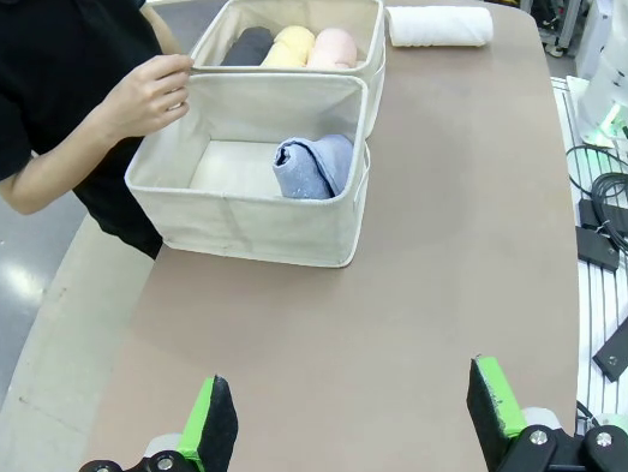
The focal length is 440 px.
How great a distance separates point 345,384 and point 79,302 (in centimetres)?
146.8

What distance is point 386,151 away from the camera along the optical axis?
66.6cm

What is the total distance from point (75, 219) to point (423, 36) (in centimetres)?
173.0

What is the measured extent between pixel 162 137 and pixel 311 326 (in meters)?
0.33

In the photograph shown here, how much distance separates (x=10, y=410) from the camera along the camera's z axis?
1340 millimetres

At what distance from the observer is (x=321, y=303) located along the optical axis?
21.60 inches

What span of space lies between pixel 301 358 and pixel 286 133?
352 millimetres

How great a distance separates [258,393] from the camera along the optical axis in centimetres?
49.4

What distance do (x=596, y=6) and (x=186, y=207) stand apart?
2259 millimetres

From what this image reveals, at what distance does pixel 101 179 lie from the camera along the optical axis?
0.70 metres

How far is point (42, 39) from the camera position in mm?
488

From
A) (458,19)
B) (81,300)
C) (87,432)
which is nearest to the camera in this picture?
(458,19)

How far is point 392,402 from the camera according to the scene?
1.554 ft

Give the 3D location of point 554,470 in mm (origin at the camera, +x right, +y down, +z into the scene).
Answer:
(57, 55, 81)

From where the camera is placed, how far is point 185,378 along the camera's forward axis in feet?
1.67

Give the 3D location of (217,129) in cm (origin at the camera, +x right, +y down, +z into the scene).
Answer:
(-15.9, -17.9, 69.9)

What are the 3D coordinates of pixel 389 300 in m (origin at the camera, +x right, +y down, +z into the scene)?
(0.096, 0.081, 0.541)

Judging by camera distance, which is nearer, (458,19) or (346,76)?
(346,76)

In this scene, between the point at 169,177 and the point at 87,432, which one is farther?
the point at 87,432

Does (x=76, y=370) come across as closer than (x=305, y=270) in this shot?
No

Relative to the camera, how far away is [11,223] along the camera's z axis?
1879mm

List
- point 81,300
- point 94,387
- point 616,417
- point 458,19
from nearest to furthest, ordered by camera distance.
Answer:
1. point 616,417
2. point 458,19
3. point 94,387
4. point 81,300

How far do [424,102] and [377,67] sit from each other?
116mm
